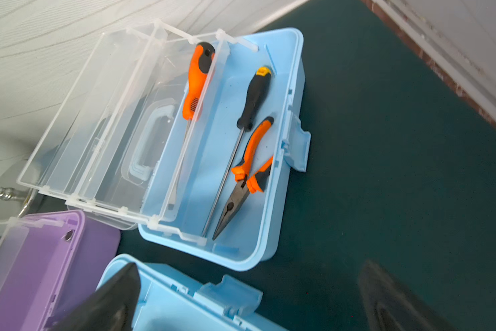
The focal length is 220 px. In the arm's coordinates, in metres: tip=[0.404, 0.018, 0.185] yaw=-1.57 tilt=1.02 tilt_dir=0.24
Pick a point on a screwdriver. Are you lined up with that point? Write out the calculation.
Screwdriver: at (259, 84)
Spot straight below the gripper: (303, 284)
Gap right in the picture ~ -0.026 m
Gap up in the picture ~ 0.233 m
Picture right, in the arm's axes = (cos(yaw), sin(yaw)) = (cos(-1.57), sin(-1.57)) = (0.001, -1.000)
Picture up, in the arm's axes = (-sin(yaw), cos(yaw)) = (1.000, 0.001)
Move = gap right * picture right + gap up * picture up = -0.026 * (0.001, -1.000) + 0.233 * (1.000, 0.001) = (0.233, 0.026) m
New position = tip + move = (0.404, 0.018) + (0.233, 0.026) = (0.637, 0.044) m
Length of the move = sqrt(0.233**2 + 0.026**2) = 0.234 m
Lined up (within 0.02 m)? 0.234 >= 0.02, so no
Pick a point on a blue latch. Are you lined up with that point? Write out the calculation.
Blue latch: at (295, 143)
Spot straight below the gripper: (303, 284)
Gap right in the picture ~ 0.013 m (measured in the arm's xy plane; from this camera angle, the point appears left of the landing spot)
Gap up in the picture ~ 0.135 m
Picture right, in the arm's axes = (cos(yaw), sin(yaw)) = (cos(-1.57), sin(-1.57)) = (0.001, -1.000)
Picture up, in the arm's axes = (-sin(yaw), cos(yaw)) = (1.000, 0.001)
Move = gap right * picture right + gap up * picture up = 0.013 * (0.001, -1.000) + 0.135 * (1.000, 0.001) = (0.135, -0.013) m
New position = tip + move = (0.404, 0.018) + (0.135, -0.013) = (0.539, 0.005) m
Length of the move = sqrt(0.135**2 + (-0.013)**2) = 0.136 m
Lined up (within 0.02 m)? 0.136 >= 0.02, so no
